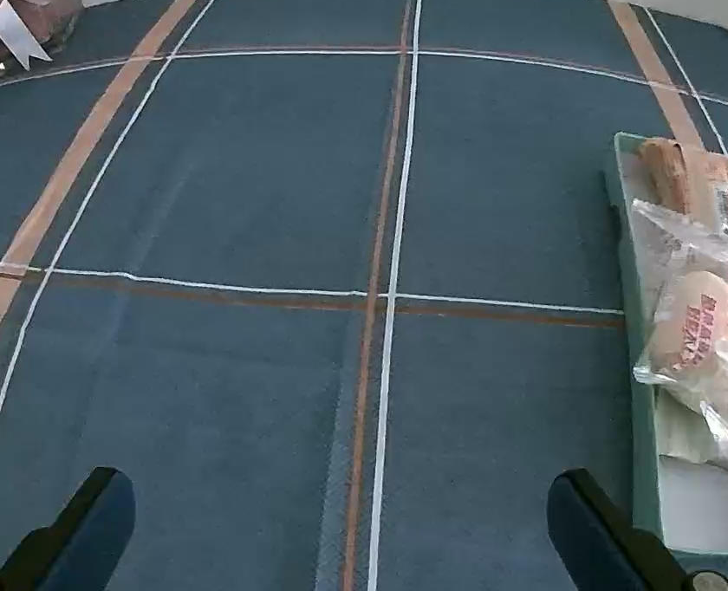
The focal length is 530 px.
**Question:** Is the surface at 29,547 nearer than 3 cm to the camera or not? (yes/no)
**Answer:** no

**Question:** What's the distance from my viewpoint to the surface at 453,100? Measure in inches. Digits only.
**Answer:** 13.5

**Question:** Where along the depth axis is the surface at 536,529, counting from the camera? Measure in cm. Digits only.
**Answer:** 19.5

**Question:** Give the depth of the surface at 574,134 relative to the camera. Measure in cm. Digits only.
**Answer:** 32.4

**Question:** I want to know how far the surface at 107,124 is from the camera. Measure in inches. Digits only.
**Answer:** 13.8

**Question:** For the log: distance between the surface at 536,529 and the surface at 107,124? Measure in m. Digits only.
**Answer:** 0.376

